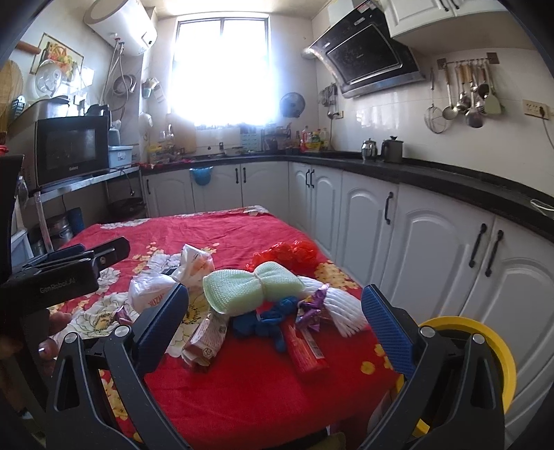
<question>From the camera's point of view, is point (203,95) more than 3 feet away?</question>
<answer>Yes</answer>
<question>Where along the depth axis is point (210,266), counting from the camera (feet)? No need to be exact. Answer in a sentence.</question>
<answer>The distance from the camera to point (210,266) is 1 foot.</answer>
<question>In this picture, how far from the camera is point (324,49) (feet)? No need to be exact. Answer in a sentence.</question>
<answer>The camera sees point (324,49) at a depth of 4 feet.</answer>
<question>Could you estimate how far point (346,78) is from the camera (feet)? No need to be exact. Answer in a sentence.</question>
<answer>The range from the camera to point (346,78) is 5 feet.</answer>
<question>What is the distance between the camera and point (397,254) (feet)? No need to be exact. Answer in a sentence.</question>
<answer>Measured from the camera, point (397,254) is 2 feet away.</answer>
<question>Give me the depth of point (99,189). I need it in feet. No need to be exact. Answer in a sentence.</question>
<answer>Point (99,189) sits 4 feet from the camera.</answer>
